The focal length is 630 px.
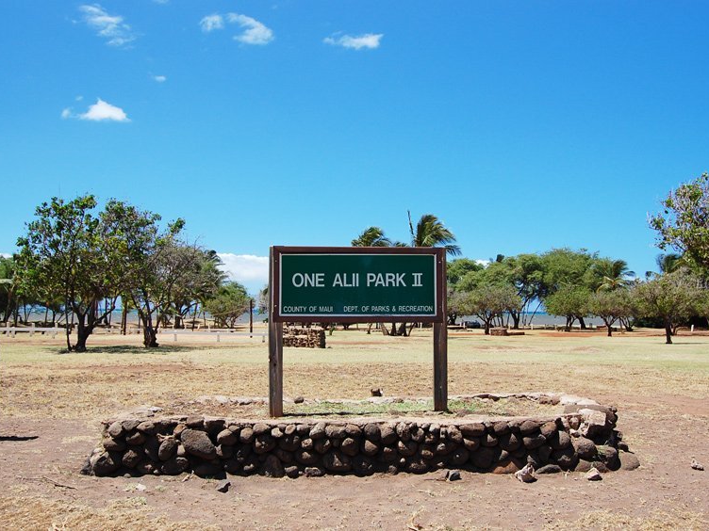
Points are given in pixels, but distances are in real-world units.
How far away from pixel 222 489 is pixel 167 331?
37.7 meters

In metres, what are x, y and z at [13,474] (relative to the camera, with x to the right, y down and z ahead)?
(-3.41, 2.09, 6.35)

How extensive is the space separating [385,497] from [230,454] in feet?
5.61

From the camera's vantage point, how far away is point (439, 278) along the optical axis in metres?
7.78

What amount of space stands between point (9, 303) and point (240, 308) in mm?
21909

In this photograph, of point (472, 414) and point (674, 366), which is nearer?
point (472, 414)

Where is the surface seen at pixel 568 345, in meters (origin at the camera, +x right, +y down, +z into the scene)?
(11.56, 4.37, 33.75)

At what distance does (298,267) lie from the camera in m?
7.80

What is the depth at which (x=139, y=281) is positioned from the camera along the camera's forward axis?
29.6m

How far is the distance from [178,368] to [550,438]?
13.5 m

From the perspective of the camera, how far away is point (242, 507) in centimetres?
547

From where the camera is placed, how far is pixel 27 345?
2919 cm

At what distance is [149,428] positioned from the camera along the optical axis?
252 inches

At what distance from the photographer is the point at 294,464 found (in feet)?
21.0

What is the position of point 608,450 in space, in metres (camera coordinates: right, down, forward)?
(2.69, 1.97, 6.60)

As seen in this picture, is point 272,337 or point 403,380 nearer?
point 272,337

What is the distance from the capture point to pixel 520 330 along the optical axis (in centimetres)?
6153

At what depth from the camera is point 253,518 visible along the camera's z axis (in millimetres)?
5209

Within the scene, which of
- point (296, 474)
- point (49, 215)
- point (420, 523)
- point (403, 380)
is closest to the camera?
point (420, 523)

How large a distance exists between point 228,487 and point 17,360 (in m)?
17.3

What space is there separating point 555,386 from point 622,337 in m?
36.0

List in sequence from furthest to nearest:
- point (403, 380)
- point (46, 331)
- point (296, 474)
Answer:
point (46, 331), point (403, 380), point (296, 474)

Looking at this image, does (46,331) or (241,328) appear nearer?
(46,331)
